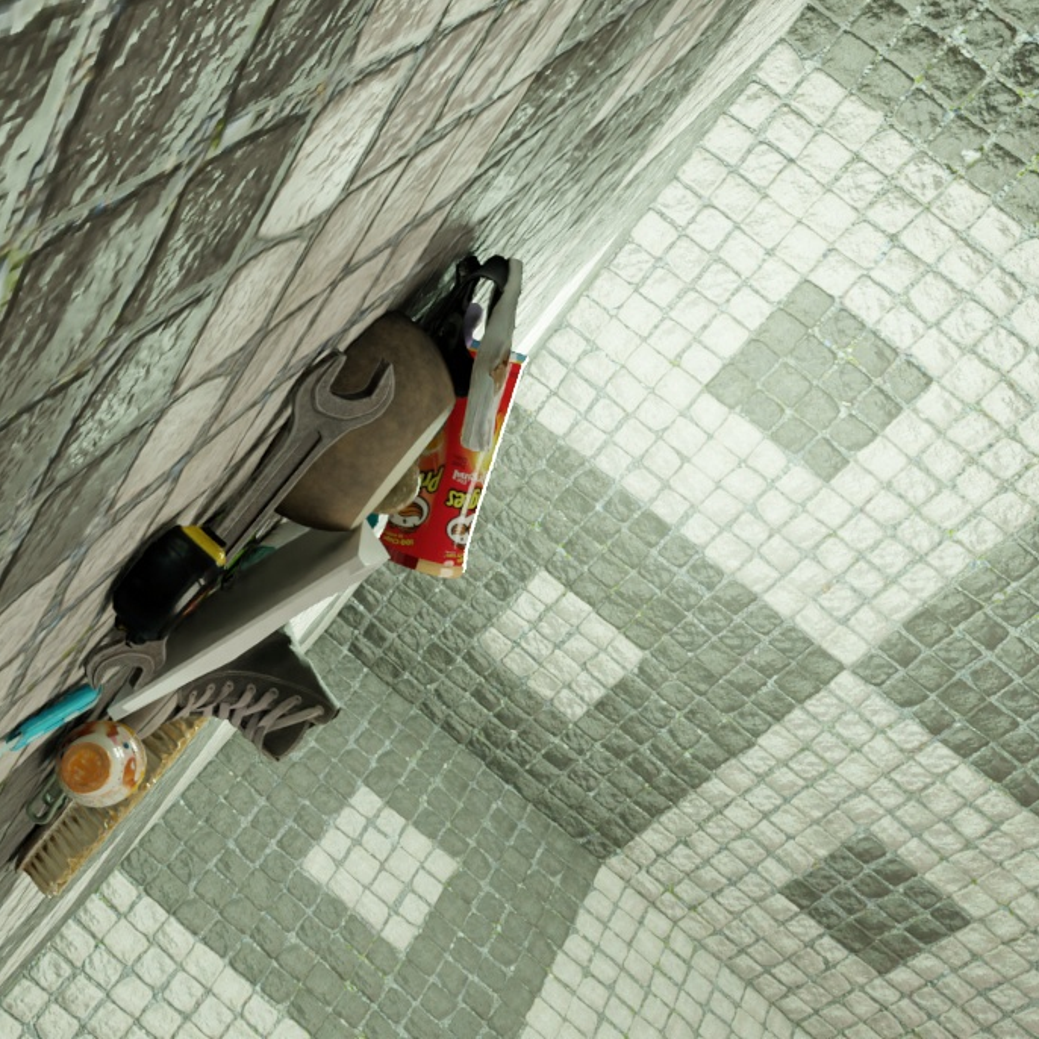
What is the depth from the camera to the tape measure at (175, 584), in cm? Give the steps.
Opposite edges: (125, 638), (222, 542)
Real size across the line of sight ≈ 7.8 cm
Size in the image = sqrt((222 - 125)^2 + (638 - 542)^2) = 136 px
Focal length ≈ 1390 px
Distance = focal length * real size / size in the image = 1390 * 7.8 / 136 = 79.7 cm
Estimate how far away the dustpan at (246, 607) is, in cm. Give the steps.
Opposite edges: (107, 710), (379, 539)
Real size across the line of sight ≈ 23.4 cm
Size in the image = sqrt((379 - 107)^2 + (710 - 539)^2) = 321 px
Distance = focal length * real size / size in the image = 1390 * 23.4 / 321 = 101.3 cm
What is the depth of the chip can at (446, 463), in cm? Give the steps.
Opposite edges: (513, 353), (447, 578)
Real size across the line of sight ≈ 21.6 cm
Size in the image = sqrt((513 - 447)^2 + (578 - 353)^2) = 234 px
Distance = focal length * real size / size in the image = 1390 * 21.6 / 234 = 128.3 cm
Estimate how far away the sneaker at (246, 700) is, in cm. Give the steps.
Opposite edges: (174, 715), (290, 639)
Real size across the line of sight ≈ 11.7 cm
Size in the image = sqrt((290 - 174)^2 + (715 - 639)^2) = 139 px
Distance = focal length * real size / size in the image = 1390 * 11.7 / 139 = 117.0 cm
